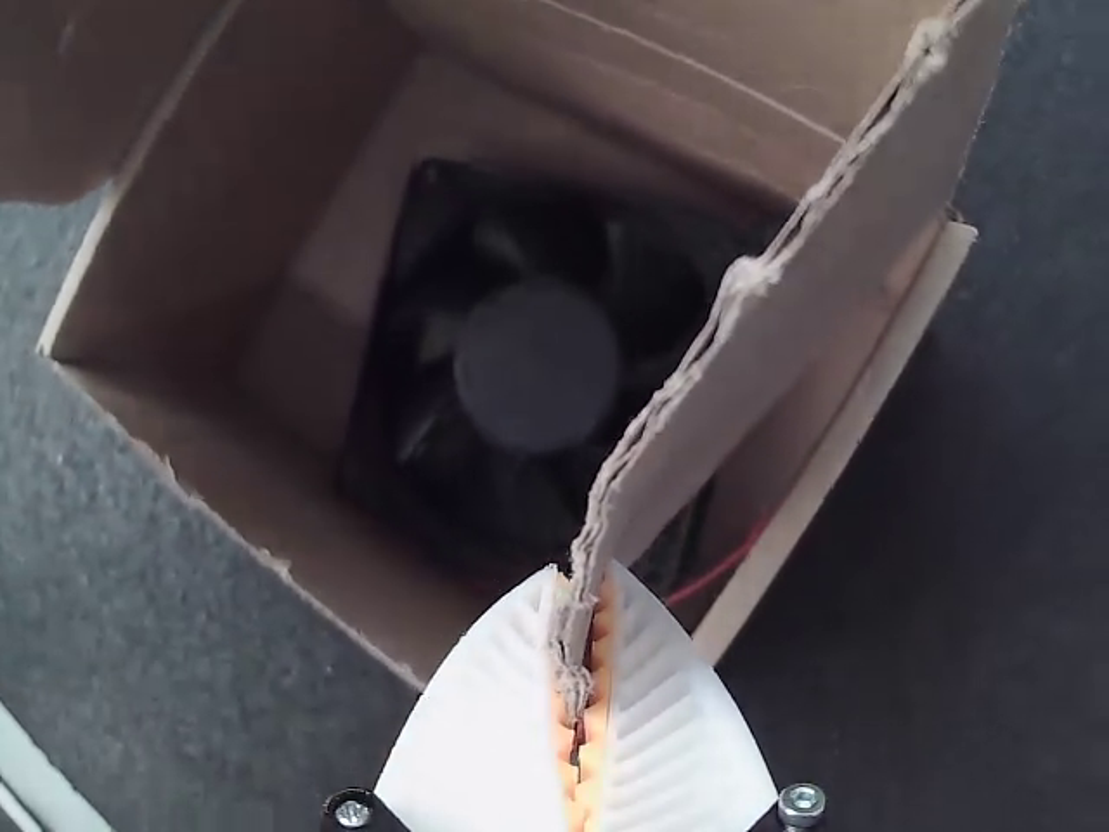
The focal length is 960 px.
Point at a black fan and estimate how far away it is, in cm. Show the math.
Pixel: (520, 373)
Edges: (497, 590), (591, 192)
Apparent size = √((591 − 497)² + (590 − 192)²) = 409 px
Physical size ≈ 10.5 cm
Distance from the camera = focal length × physical size / apparent size = 960 × 10.5 / 409 = 24.6 cm
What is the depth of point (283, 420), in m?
0.28
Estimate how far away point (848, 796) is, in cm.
23.7
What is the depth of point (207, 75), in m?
0.20
